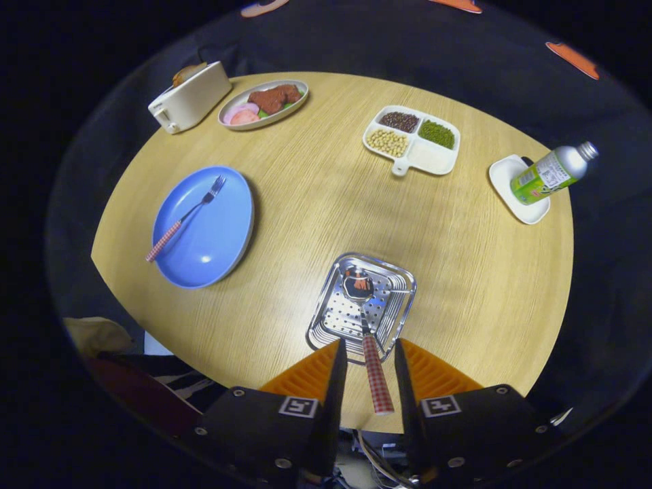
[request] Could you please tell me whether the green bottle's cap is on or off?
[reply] The cap is on
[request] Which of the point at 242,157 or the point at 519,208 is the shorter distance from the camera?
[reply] the point at 519,208
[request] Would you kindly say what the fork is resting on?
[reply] The fork is resting on the blue plate.
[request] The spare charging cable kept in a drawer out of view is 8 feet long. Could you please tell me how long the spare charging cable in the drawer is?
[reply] 8 feet
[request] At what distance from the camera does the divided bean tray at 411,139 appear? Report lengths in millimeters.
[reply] about 285 millimetres
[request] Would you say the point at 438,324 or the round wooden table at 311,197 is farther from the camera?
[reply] the round wooden table at 311,197
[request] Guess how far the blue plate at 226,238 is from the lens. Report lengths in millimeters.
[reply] about 293 millimetres
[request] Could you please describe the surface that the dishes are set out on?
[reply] They are set out on a light wooden table.
